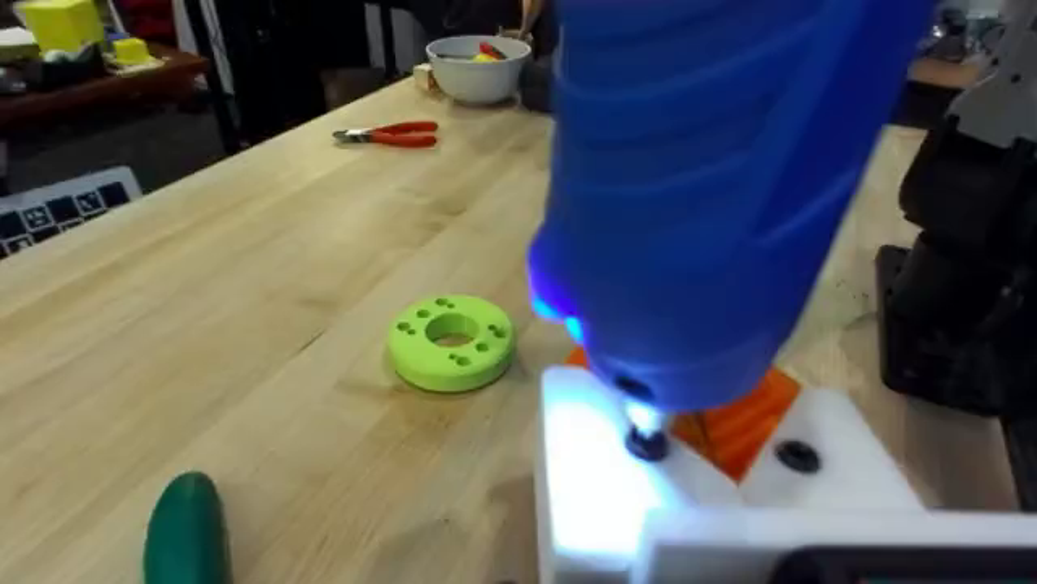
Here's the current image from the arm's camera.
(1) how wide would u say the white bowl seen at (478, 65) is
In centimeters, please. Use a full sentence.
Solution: The width across the white bowl seen at (478, 65) works out to 12.3 centimeters.
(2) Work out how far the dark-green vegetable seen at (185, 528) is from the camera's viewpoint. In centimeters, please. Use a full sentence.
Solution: Seen from the camera, the dark-green vegetable seen at (185, 528) lies at a depth of 28.1 centimeters.
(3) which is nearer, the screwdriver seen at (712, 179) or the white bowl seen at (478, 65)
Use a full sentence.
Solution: Weighing the screwdriver seen at (712, 179) against the white bowl seen at (478, 65) for camera distance, the nearer is the screwdriver.
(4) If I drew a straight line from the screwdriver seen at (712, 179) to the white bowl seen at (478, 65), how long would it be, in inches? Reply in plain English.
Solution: Straight-line distance, the screwdriver seen at (712, 179) to the white bowl seen at (478, 65): 30.5 inches.
